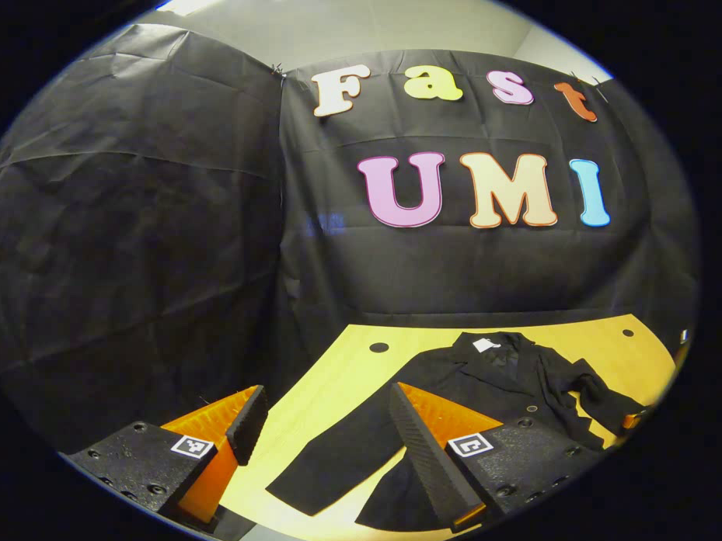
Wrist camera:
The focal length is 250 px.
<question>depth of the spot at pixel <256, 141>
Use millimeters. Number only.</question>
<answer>726</answer>
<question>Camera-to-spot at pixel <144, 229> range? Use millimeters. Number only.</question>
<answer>332</answer>
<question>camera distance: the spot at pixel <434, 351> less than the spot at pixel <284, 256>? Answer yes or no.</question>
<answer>Yes.</answer>
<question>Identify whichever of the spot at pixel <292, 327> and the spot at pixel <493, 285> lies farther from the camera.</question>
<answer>spot at pixel <292, 327></answer>
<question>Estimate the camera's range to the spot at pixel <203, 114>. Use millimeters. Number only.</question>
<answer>451</answer>
